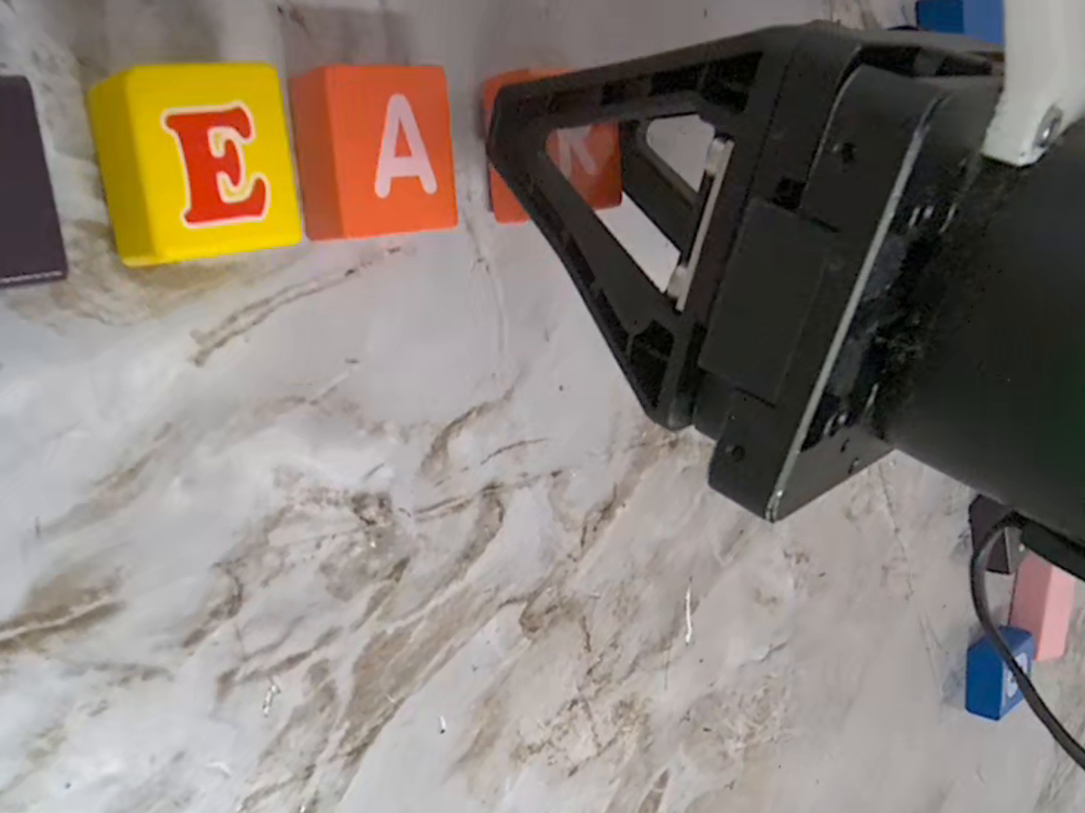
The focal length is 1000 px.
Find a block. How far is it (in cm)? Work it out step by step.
Position in the image: (186, 124)
Opposite edges: (102, 172), (290, 145)
Span in the image = sqrt((290 - 102)**2 + (172 - 145)**2) = 190 px
Physical span ~ 3.2 cm
Depth = focal length * physical span / span in the image = 1000 * 3.2 / 190 = 16.8 cm
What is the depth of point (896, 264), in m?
0.145
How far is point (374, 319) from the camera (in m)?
0.216
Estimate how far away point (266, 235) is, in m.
0.177
